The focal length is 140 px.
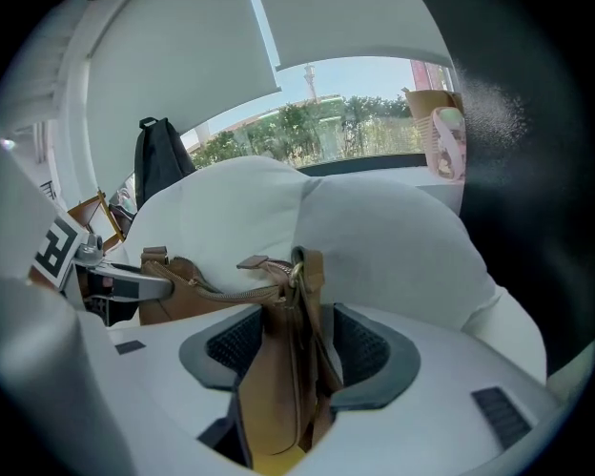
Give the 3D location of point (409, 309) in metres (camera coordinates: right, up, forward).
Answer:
(0.096, -0.063, 0.099)

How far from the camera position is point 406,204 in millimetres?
127

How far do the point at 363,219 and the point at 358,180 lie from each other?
0.176ft

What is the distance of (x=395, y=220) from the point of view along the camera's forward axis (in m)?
0.127

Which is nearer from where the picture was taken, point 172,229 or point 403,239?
point 403,239

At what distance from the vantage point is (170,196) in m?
0.235

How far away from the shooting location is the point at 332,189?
0.164 metres

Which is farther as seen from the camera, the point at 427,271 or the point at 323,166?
the point at 323,166

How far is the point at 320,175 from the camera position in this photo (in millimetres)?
535

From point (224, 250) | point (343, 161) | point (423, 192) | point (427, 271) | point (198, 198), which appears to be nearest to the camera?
point (427, 271)

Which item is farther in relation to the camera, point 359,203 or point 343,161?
point 343,161

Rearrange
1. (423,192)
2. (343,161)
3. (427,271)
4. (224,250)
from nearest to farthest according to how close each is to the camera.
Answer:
(427,271) → (423,192) → (224,250) → (343,161)

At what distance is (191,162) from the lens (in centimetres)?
47.3

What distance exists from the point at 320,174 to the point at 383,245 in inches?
19.08

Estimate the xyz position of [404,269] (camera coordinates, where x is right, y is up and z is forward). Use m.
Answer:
(0.096, -0.029, 0.111)

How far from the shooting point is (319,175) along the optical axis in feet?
1.762

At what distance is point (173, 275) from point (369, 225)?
0.240 m

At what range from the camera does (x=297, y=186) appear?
0.595 ft

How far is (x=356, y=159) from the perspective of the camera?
0.490 m

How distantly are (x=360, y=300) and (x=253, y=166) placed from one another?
219 millimetres

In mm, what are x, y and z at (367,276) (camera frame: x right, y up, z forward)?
(64, -35, 123)

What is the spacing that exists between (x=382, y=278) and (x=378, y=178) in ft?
0.375

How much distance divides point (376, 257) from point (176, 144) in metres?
0.727
